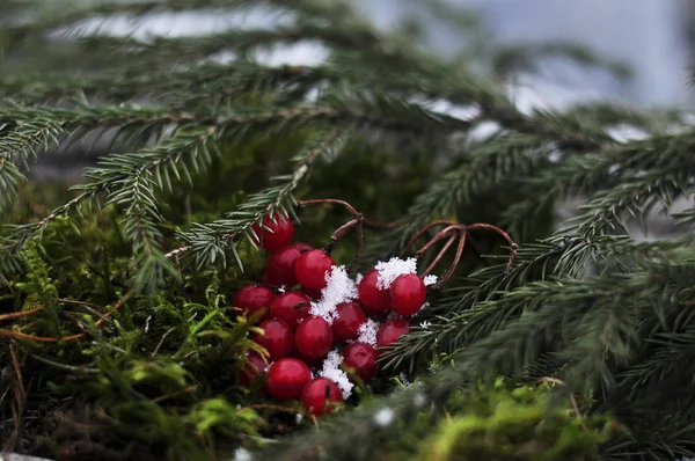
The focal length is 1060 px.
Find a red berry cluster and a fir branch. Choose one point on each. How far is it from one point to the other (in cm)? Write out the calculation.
Red berry cluster: pixel (336, 306), depth ≈ 23.0 cm
Fir branch: pixel (495, 282), depth ≈ 23.2 cm
Offset in the image plane ≈ 3.5 cm
Depth offset = 23.2 − 23.0 = 0.2 cm
Straight-line distance = √(offset in the image plane² + depth offset²) = √(3.5² + 0.2²) = 3.5 cm
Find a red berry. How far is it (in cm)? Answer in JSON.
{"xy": [313, 338], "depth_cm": 22.0}
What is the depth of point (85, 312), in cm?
22.6
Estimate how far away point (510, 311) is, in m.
0.213
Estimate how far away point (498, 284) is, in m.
0.230
